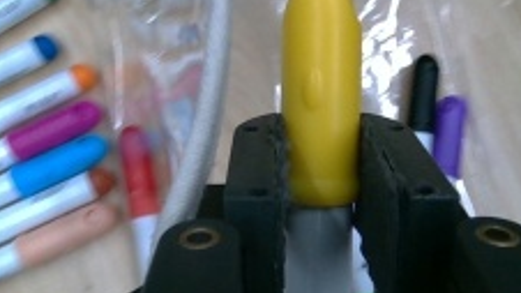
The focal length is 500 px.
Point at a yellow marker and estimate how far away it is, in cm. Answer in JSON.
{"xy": [321, 26], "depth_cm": 10.7}
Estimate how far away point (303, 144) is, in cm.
10.2
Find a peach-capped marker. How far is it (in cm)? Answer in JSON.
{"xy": [84, 224], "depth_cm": 24.5}
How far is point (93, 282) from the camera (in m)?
0.253
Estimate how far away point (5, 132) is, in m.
0.255
